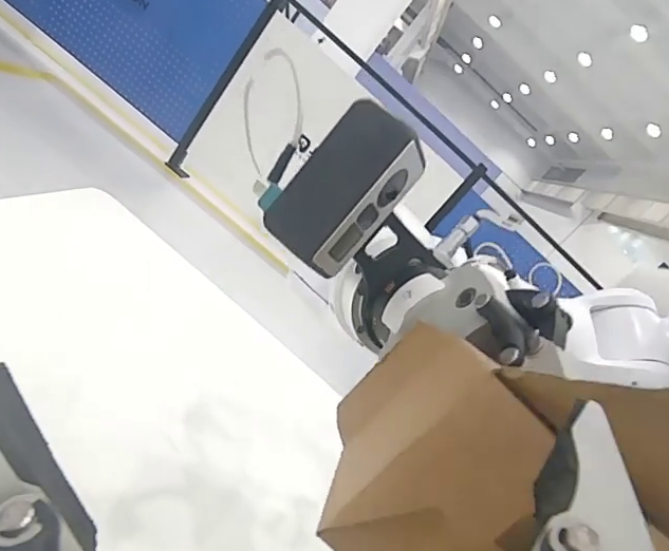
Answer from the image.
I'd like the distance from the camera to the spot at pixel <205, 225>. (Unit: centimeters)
292.0 centimeters
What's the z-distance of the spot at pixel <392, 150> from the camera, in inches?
8.2 inches
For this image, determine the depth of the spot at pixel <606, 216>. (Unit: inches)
262.4 inches
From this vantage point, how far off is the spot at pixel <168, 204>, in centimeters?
278.1 centimeters
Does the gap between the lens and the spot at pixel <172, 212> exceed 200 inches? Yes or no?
no
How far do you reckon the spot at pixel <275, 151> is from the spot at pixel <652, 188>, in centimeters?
539.4 centimeters
